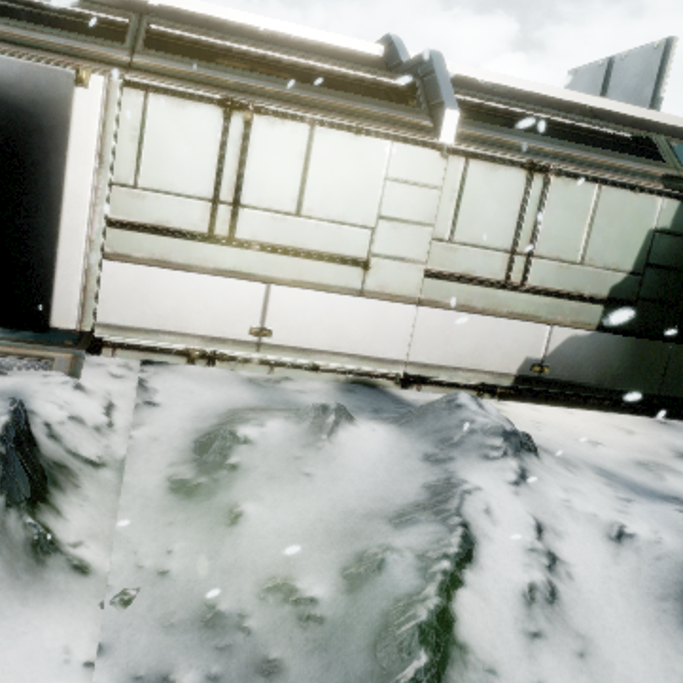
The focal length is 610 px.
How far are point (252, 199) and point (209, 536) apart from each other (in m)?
3.77

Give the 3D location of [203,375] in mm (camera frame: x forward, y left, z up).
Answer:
(6456, 1515, -357)

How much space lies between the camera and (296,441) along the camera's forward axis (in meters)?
4.81

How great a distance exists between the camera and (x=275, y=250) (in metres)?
6.65

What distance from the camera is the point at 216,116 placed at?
20.2 ft

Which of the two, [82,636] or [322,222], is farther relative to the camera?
[322,222]

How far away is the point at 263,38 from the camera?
853cm

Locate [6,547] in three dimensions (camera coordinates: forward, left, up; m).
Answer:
(3.29, 1.90, -1.16)

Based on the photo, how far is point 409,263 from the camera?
7.13 meters

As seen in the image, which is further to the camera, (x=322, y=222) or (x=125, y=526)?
(x=322, y=222)

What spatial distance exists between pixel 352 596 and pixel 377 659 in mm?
375

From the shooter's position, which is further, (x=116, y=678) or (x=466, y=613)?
(x=466, y=613)

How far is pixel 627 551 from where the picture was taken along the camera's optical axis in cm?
429

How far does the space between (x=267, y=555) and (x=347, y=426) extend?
1.47 meters

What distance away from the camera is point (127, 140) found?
5967mm

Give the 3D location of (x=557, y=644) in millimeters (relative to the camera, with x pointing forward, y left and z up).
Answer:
(3500, -1158, -1645)

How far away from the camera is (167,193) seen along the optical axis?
6.19m

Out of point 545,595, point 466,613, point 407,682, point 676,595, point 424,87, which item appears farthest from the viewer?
point 424,87

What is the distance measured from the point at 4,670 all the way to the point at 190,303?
4.21 metres

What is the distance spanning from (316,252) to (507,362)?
111 inches

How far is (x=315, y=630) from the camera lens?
3.27 metres

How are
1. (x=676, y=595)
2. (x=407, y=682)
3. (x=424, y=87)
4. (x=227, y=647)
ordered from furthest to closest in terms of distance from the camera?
(x=424, y=87) → (x=676, y=595) → (x=227, y=647) → (x=407, y=682)

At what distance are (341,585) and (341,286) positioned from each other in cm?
400
